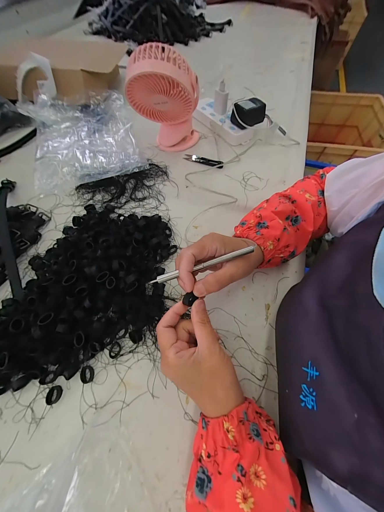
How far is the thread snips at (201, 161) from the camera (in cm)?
45.4
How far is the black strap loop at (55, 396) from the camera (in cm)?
25.1
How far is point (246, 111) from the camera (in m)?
0.45
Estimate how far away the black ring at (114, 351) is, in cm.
27.7
